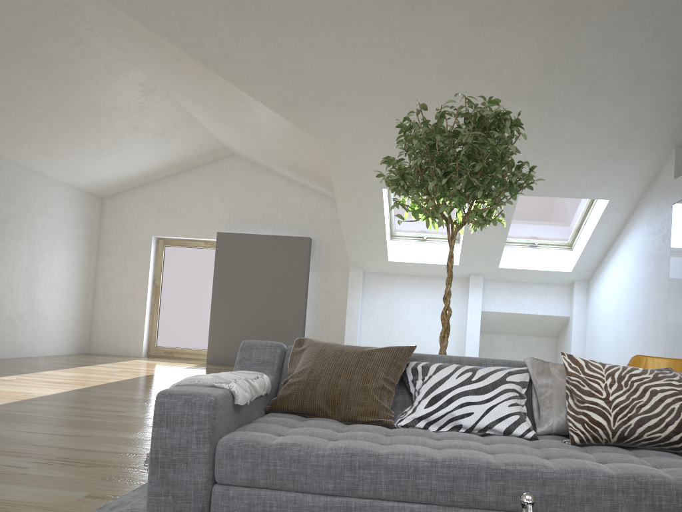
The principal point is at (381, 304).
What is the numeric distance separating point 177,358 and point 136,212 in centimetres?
270

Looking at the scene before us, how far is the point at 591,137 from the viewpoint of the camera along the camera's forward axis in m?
6.03

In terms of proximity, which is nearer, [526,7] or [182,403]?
[182,403]

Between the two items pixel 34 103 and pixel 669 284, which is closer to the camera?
pixel 669 284

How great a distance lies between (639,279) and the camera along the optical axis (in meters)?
6.79

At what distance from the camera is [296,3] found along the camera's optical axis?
4896 millimetres

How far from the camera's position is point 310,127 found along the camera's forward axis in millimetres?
6283

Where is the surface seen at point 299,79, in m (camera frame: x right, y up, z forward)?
(-0.79, 2.17, 5.67)

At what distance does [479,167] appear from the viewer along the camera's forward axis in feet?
9.22

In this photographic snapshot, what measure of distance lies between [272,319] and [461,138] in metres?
7.54

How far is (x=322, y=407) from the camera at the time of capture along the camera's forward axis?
7.73ft

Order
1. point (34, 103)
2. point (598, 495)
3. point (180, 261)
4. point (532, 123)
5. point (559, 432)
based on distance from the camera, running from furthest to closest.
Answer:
point (180, 261) → point (34, 103) → point (532, 123) → point (559, 432) → point (598, 495)

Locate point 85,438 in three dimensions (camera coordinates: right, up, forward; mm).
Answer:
(-1795, -806, 3581)

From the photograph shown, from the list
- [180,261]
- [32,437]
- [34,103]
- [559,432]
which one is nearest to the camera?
[559,432]

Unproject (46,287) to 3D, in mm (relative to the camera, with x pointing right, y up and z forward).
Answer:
(-5221, 282, 9214)

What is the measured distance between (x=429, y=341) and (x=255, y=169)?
171 inches

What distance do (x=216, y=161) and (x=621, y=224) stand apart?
269 inches

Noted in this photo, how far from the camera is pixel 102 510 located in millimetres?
2293

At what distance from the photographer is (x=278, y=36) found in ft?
17.1

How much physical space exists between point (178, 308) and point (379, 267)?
3.97 metres

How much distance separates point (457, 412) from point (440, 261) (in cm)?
667

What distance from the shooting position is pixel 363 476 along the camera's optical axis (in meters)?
1.81

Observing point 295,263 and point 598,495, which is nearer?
point 598,495
